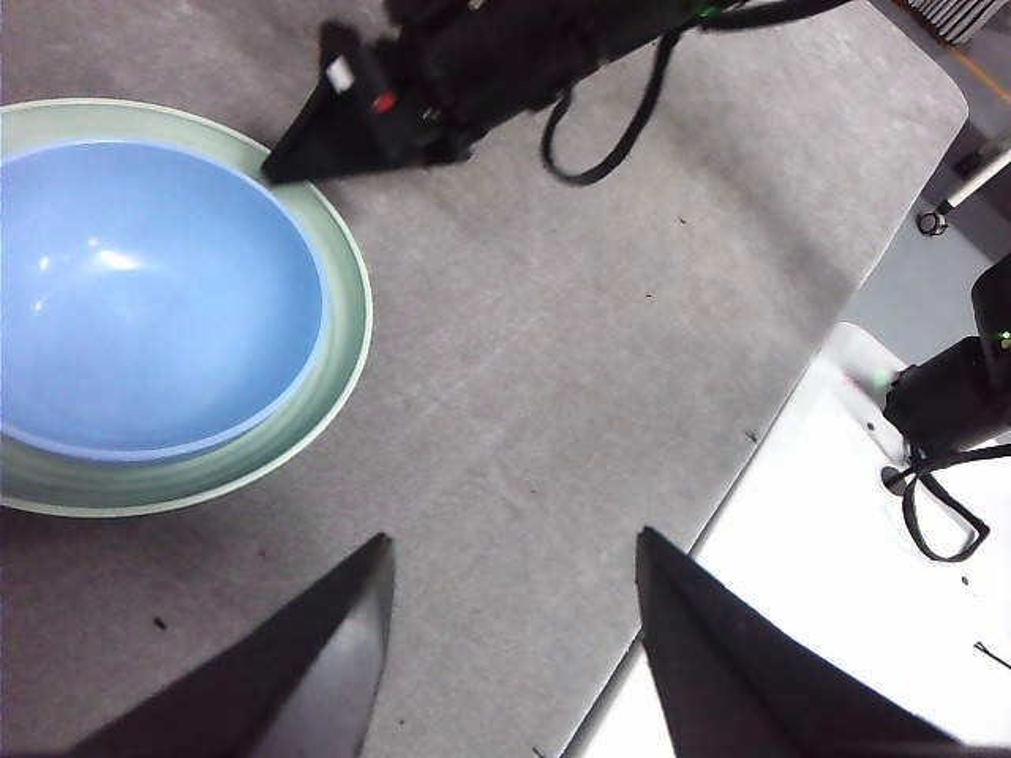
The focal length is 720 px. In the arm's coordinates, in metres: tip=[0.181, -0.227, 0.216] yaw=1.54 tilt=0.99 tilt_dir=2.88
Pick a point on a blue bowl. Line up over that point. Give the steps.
Blue bowl: at (166, 296)
Where the gripper would land: (351, 725)
Offset right in the picture ≈ -0.105 m
Offset up in the picture ≈ 0.164 m
Picture right, in the arm's axes = (cos(yaw), sin(yaw)) = (cos(1.54), sin(1.54)) = (0.031, 1.000)
Picture up, in the arm's axes = (-sin(yaw), cos(yaw)) = (-1.000, 0.031)
Move = offset right · picture right + offset up · picture up = -0.105 · (0.031, 1.000) + 0.164 · (-1.000, 0.031) = (-0.167, -0.100) m
New position = tip + move = (0.181, -0.227) + (-0.167, -0.100) = (0.014, -0.327) m
Distance to move = √((-0.167)² + (-0.100)²) = 0.195 m
Lined up to begin with (within 0.02 m)? 0.195 ≥ 0.02, so no
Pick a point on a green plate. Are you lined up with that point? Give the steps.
Green plate: at (43, 482)
Where the gripper would land: (351, 725)
Offset right in the picture ≈ -0.120 m
Offset up in the picture ≈ 0.065 m
Picture right, in the arm's axes = (cos(yaw), sin(yaw)) = (cos(1.54), sin(1.54)) = (0.031, 1.000)
Picture up, in the arm's axes = (-sin(yaw), cos(yaw)) = (-1.000, 0.031)
Move = offset right · picture right + offset up · picture up = -0.120 · (0.031, 1.000) + 0.065 · (-1.000, 0.031) = (-0.069, -0.118) m
New position = tip + move = (0.181, -0.227) + (-0.069, -0.118) = (0.112, -0.345) m
Distance to move = √((-0.069)² + (-0.118)²) = 0.137 m
Lined up (within 0.02 m)? 0.137 ≥ 0.02, so no
